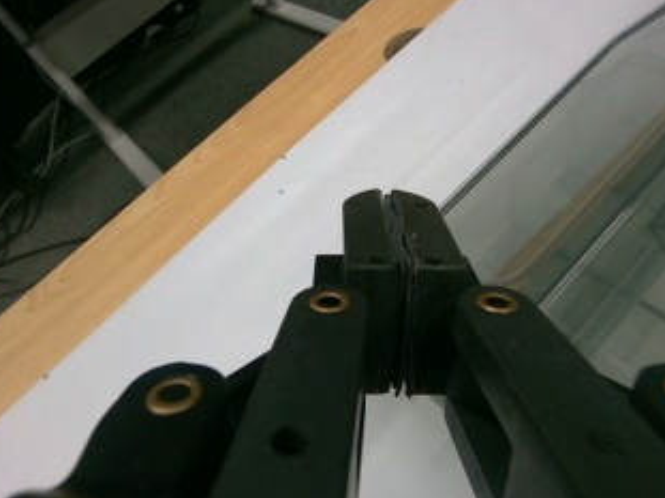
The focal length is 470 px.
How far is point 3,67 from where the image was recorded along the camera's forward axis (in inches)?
53.40

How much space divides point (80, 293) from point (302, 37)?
58.94 inches

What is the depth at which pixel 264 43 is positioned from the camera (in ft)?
5.473

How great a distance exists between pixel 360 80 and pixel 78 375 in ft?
0.949

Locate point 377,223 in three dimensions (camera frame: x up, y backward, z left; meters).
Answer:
(0.006, -0.103, -0.010)

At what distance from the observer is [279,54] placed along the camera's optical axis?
5.263ft

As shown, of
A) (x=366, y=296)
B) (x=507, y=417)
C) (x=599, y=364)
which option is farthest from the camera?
(x=599, y=364)

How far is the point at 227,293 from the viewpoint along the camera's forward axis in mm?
275

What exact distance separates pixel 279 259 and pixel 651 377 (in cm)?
23.0

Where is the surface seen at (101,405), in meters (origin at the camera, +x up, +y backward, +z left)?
(-0.087, -0.261, 0.128)

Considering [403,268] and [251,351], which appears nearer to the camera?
[403,268]

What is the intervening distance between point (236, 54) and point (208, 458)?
5.924ft

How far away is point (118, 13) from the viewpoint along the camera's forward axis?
1447 mm

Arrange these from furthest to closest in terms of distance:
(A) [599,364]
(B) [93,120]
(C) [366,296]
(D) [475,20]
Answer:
(B) [93,120] > (D) [475,20] > (A) [599,364] > (C) [366,296]

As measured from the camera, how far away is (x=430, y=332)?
8.7 cm

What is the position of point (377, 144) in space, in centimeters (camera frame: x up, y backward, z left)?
(6.8, -30.3, -3.0)

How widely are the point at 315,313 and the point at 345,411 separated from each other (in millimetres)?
22

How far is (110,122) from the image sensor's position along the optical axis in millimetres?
1533

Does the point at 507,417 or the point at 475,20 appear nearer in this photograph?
the point at 507,417

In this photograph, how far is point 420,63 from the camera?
33.4 cm

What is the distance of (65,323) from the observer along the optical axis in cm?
32.8

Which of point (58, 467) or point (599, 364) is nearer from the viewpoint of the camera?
point (599, 364)

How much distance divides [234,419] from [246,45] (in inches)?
71.75
